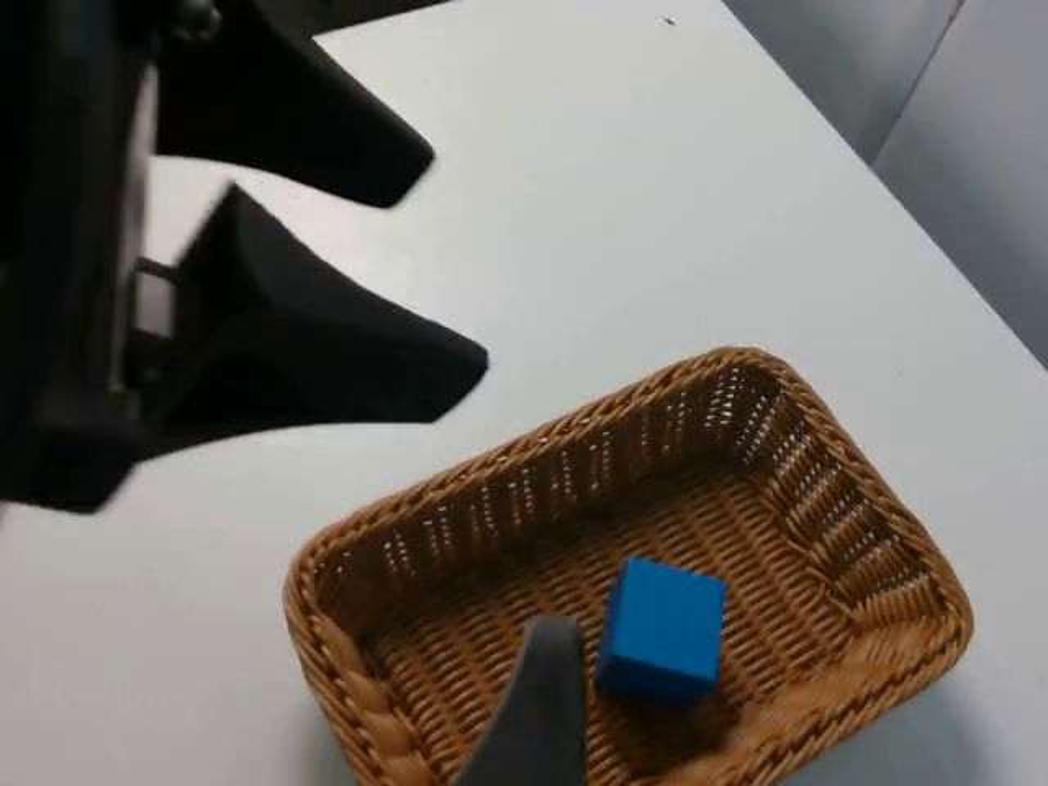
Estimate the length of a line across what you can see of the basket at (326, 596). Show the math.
Real size ≈ 30.3 cm
Opposite edges: (342, 752), (894, 495)
Size in pixels = √((894 - 342)² + (752 - 495)²) = 609 px
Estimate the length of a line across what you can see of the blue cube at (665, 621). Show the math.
Real size ≈ 6.6 cm
Opposite edges: (651, 699), (676, 567)
Size in pixels = √((676 - 651)² + (699 - 567)²) = 134 px
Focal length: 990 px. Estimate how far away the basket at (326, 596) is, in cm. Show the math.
Distance = focal length × real size / size in pixels = 990 × 30.3 / 609 = 49.3 cm
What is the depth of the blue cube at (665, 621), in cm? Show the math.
Distance = focal length × real size / size in pixels = 990 × 6.6 / 134 = 48.8 cm
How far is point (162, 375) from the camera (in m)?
0.161
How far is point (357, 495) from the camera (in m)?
0.555
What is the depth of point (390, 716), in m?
0.476
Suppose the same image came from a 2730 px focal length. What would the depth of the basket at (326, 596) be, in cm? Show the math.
Distance = focal length × real size / size in pixels = 2730 × 30.3 / 609 = 135.8 cm
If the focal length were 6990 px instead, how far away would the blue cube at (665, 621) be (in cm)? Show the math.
Distance = focal length × real size / size in pixels = 6990 × 6.6 / 134 = 344.3 cm
